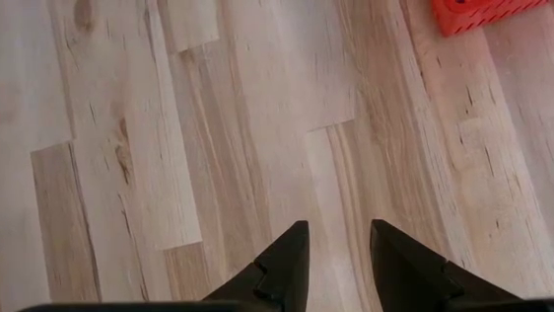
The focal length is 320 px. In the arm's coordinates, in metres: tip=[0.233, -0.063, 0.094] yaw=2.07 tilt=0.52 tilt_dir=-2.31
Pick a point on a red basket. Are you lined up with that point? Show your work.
Red basket: pixel (462, 15)
Spot straight below the gripper: (358, 227)
Error right in the picture ≈ 0.063 m
Error up in the picture ≈ 0.122 m
Picture right, in the arm's axes = (cos(yaw), sin(yaw)) = (cos(2.07), sin(2.07)) = (-0.479, 0.878)
Picture up, in the arm's axes = (-sin(yaw), cos(yaw)) = (-0.878, -0.479)
Move = error right * picture right + error up * picture up = 0.063 * (-0.479, 0.878) + 0.122 * (-0.878, -0.479) = (-0.137, -0.003) m
Target = tip + move = (0.233, -0.063) + (-0.137, -0.003) = (0.096, -0.066) m
Length of the move = sqrt((-0.137)^2 + (-0.003)^2) = 0.137 m
Lined up (within 0.02 m)? 0.137 >= 0.02, so no
